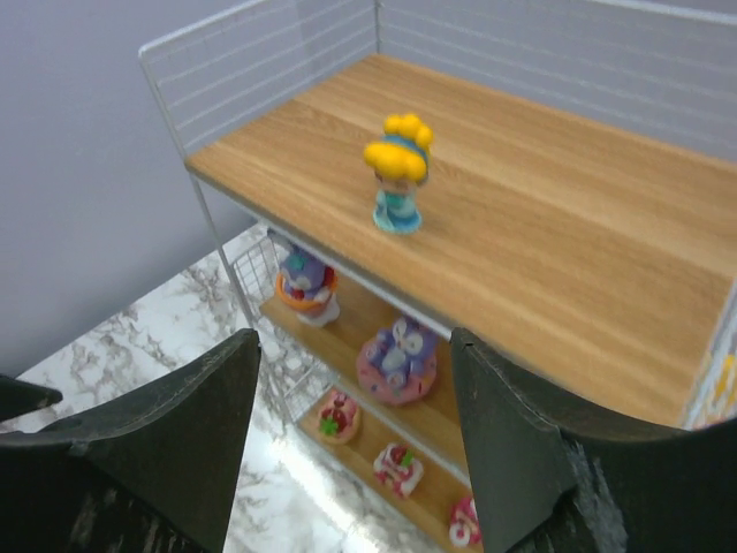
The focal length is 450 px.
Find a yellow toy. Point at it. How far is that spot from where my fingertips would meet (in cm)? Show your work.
Where the fingertips would meet: pixel (353, 338), depth ≈ 14.9 cm
Yellow toy: pixel (397, 158), depth ≈ 19.7 cm
Forward = object depth - fingertip depth = 19.7 - 14.9 = 4.8 cm
Right of the fingertips ≈ 1.7 cm
Down from the fingertips ≈ -7.2 cm
Total distance = √(forward² + right² + down²) = √(4.8² + 1.7² + (-7.2)²) = 8.8 cm
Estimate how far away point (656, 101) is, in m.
0.263
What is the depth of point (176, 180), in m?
0.740
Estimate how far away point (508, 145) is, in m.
0.277
